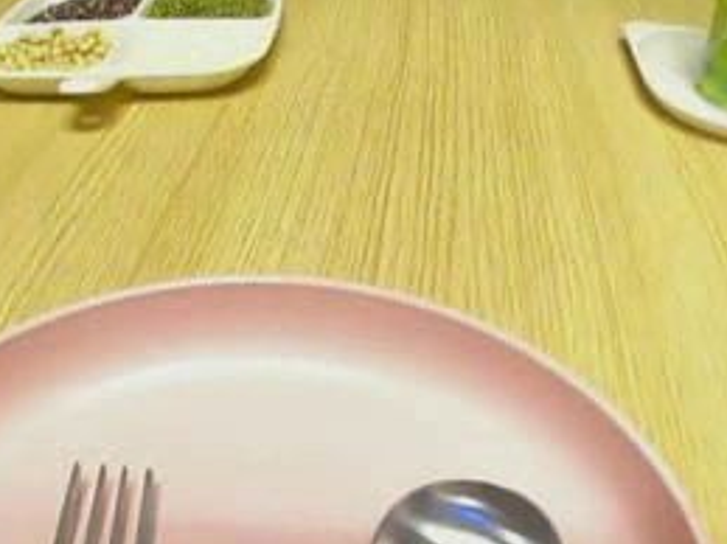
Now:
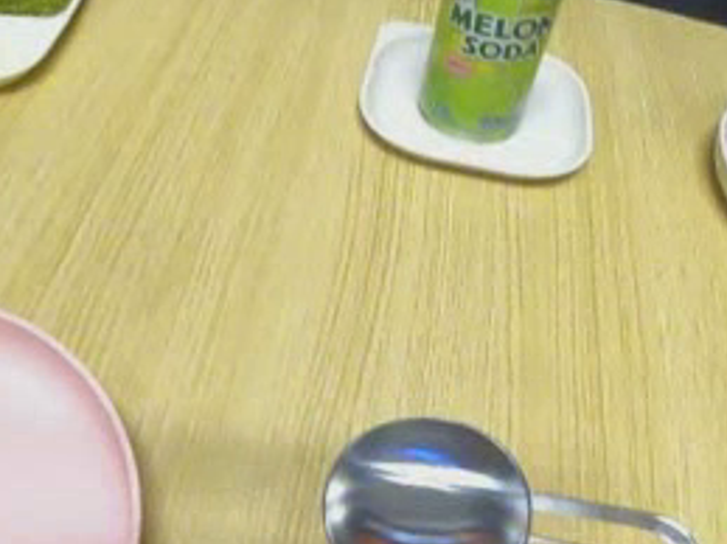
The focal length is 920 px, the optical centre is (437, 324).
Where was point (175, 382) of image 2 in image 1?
[598, 367]
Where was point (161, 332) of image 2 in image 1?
[552, 321]
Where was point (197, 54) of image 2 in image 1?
[432, 57]
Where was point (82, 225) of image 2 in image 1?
[389, 215]
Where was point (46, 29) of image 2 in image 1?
[255, 30]
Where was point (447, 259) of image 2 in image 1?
out of view
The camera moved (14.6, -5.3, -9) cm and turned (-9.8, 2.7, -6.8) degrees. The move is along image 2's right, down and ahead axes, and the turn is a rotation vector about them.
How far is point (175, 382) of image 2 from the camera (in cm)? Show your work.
Same point in image 1: (598, 367)
Lens distortion: too large to triangulate
Depth ~ 37.2 cm
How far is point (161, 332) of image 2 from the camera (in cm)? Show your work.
Same point in image 1: (552, 321)
Lens distortion: too large to triangulate
Depth ~ 38.8 cm
